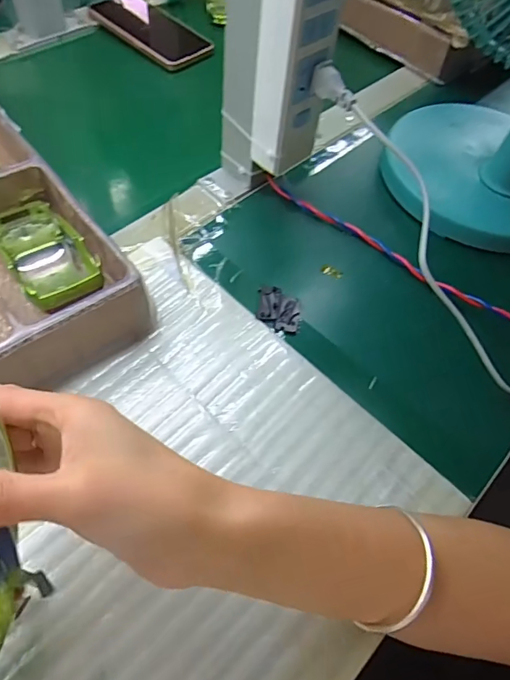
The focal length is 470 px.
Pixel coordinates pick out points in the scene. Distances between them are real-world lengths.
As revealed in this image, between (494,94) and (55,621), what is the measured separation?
0.672 metres

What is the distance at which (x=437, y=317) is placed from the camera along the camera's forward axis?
334mm

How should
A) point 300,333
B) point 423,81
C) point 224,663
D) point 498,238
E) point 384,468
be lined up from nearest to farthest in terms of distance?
1. point 224,663
2. point 384,468
3. point 300,333
4. point 498,238
5. point 423,81

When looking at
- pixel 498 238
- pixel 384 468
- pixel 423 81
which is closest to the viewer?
pixel 384 468

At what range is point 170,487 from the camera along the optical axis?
17.4cm

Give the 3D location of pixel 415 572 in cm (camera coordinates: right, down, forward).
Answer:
(7.4, 10.7, 21.6)

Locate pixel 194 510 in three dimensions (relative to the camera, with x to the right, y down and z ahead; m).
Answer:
(-0.022, 0.062, 0.172)

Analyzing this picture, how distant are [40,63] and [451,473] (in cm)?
64.7

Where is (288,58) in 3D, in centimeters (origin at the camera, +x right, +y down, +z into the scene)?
(2.3, -19.0, 31.7)

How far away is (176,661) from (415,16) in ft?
2.201

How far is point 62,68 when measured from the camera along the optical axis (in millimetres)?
598

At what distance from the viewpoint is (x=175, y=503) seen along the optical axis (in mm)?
171

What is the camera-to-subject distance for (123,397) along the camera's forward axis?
31.5 cm

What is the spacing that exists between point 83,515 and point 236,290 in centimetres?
24.2

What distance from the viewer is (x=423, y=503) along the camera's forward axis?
297 millimetres

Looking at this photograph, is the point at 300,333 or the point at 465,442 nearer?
the point at 465,442

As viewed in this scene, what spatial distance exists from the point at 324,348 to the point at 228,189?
18.5 centimetres

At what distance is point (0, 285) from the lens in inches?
13.89

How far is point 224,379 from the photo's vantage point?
0.330 m

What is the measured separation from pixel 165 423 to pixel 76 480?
14.7 centimetres

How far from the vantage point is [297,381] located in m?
0.332

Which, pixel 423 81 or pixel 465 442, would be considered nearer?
pixel 465 442

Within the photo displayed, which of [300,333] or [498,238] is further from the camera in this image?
[498,238]
